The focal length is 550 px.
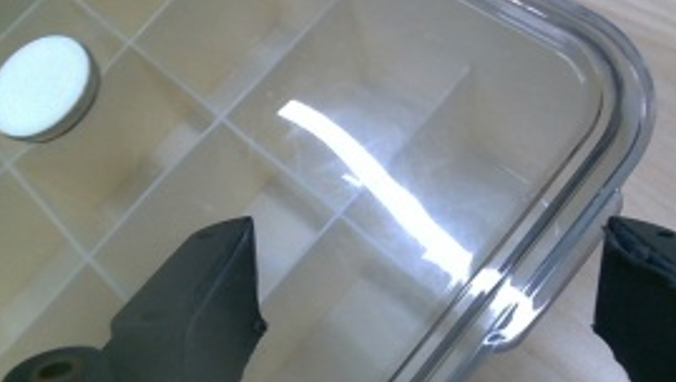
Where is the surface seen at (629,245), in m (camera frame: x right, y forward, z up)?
(0.047, 0.085, -0.009)

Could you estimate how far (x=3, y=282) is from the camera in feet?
0.767

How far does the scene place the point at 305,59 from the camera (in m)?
0.204

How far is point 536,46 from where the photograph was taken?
0.456 feet

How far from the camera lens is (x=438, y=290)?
193 millimetres

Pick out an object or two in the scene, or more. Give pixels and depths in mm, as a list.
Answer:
- white round disc (38, 89): 171 mm

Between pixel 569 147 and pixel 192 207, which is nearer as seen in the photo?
pixel 569 147

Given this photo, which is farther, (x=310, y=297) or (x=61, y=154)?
(x=61, y=154)

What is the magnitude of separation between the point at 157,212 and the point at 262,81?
0.058 metres

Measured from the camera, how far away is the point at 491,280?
0.112 meters

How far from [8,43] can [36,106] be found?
9.5cm

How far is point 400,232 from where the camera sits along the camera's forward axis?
0.672ft

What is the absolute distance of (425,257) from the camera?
19.9 cm

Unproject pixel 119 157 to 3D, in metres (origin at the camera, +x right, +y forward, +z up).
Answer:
(-0.091, 0.238, 0.014)

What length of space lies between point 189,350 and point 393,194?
0.436 feet

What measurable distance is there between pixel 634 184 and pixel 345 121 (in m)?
0.115

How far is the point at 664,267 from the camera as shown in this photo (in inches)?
3.00

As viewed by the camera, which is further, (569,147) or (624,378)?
(624,378)
